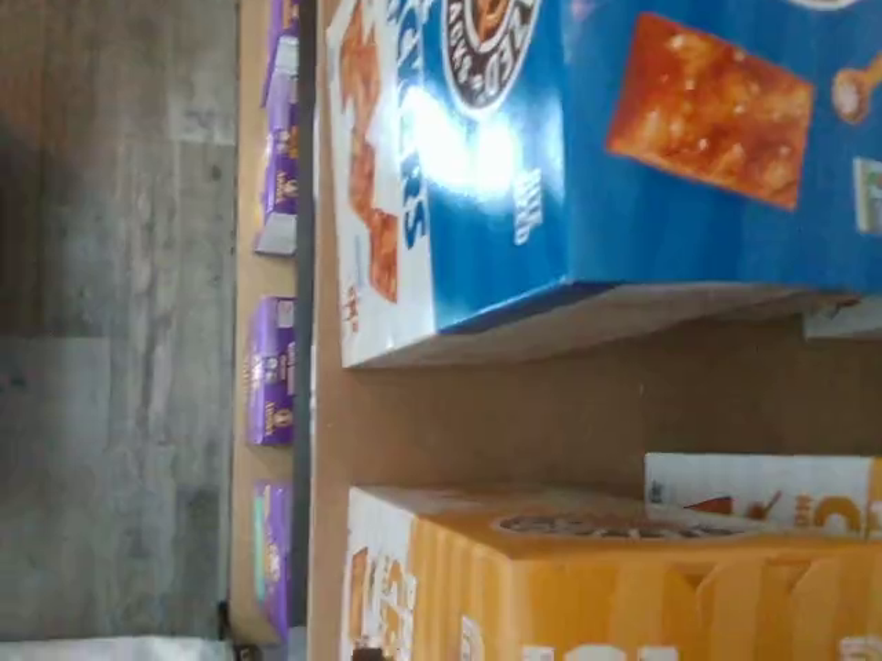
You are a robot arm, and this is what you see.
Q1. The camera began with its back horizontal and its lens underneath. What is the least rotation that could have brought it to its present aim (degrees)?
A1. 18 deg

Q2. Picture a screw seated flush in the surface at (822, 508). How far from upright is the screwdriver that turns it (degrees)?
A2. 88 deg

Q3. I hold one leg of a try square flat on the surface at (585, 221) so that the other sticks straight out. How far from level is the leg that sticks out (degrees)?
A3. 65 deg

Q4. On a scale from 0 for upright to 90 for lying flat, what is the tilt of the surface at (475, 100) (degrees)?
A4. 3 deg

